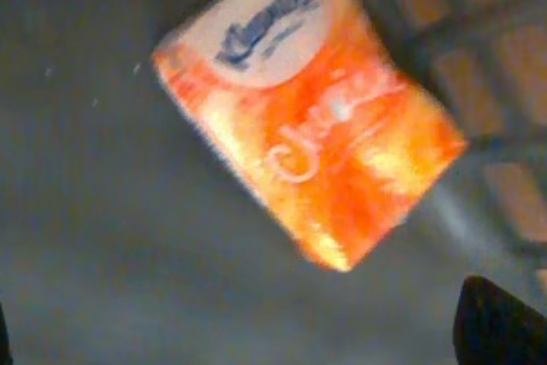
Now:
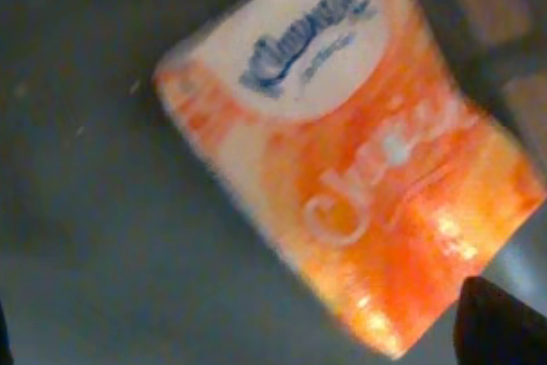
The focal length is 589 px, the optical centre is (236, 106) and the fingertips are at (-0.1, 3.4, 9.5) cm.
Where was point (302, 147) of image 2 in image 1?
[263, 108]
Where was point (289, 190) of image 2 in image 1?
[255, 141]
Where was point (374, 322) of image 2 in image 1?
[325, 242]
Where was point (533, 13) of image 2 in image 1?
[449, 2]
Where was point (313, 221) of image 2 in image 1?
[274, 164]
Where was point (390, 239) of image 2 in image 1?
[336, 178]
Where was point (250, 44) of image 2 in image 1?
[223, 30]
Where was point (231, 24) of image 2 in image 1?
[209, 16]
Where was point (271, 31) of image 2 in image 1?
[239, 20]
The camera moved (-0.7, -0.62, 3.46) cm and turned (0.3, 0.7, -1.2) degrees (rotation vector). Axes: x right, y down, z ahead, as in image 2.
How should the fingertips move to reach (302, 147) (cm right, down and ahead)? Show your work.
In image 1: (263, 108)
Lens distortion: small
Corrected for the turn = (263, 108) rotated by (-0.3, -0.7, 1.2) degrees = (256, 112)
Disparity in x = 256 - 302 = -46 px
Pixels from centre = 256 - 236 = 20 px
Depth = (focal length · move right - pixels from centre · move ahead) / disparity = (589 · (-0.7) - 20 · 3.46) / (-46) = (-412.3 - 69.2) / (-46) = -481.5 / (-46) = 10.5 cm
Right of the camera = (x - centre x) · depth / focal length = (302 - 236) · 10.5 / 589 = 1.2 cm
Down from the camera = (y - centre y) · depth / focal length = (147 - 106) · 10.5 / 589 = 0.7 cm
Offset = (right, down, depth) - fingertips = (1.2, 0.7, 10.5) - (-0.1, 3.4, 9.5) = (1.3, -2.7, 1.0) cm
Would the fingertips close on that exact spot? no
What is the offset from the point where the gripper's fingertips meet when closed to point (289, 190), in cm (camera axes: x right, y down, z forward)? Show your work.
In image 1: (255, 141)
Lens distortion: small
Corrected for the turn = (255, 141) rotated by (-0.3, -0.7, 1.2) degrees = (247, 144)
Disparity in y = 144 - 190 = -46 px
Pixels from centre = 144 - 106 = 38 px
Depth = (focal length · move down - pixels from centre · move ahead) / disparity = (589 · (-0.62) - 38 · 3.46) / (-46) = (-365.18 - 131.48) / (-46) = -496.66 / (-46) = 10.8 cm
Right of the camera = (x - centre x) · depth / focal length = (289 - 236) · 10.8 / 589 = 1.0 cm
Down from the camera = (y - centre y) · depth / focal length = (190 - 106) · 10.8 / 589 = 1.5 cm
Offset = (right, down, depth) - fingertips = (1.0, 1.5, 10.8) - (-0.1, 3.4, 9.5) = (1.1, -1.9, 1.3) cm
Would the fingertips close on that exact spot? no
